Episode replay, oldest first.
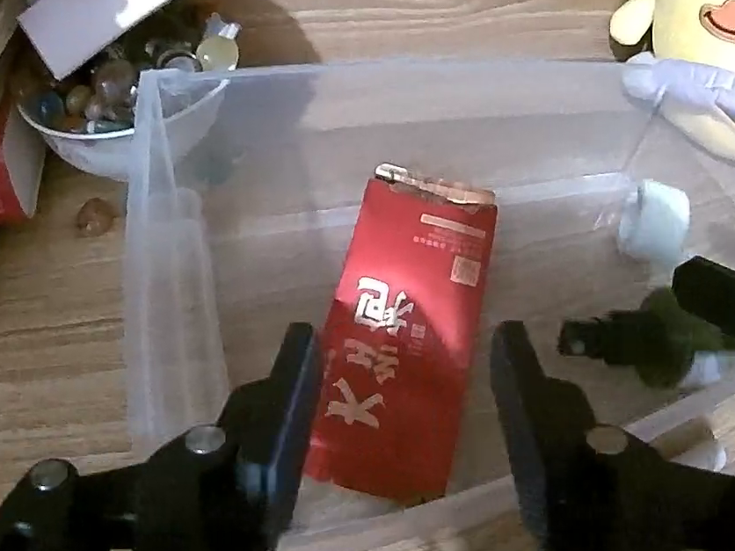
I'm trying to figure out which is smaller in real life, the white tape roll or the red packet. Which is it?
white tape roll

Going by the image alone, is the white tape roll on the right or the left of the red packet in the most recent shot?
right

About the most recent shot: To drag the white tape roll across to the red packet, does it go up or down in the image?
down

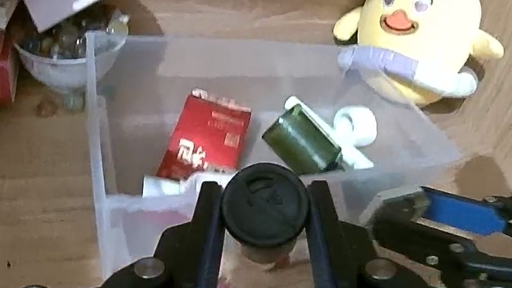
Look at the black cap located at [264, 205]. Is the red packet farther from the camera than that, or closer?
farther

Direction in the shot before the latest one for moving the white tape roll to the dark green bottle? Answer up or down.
down

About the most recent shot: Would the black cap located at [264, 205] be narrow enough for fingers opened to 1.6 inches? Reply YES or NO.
YES

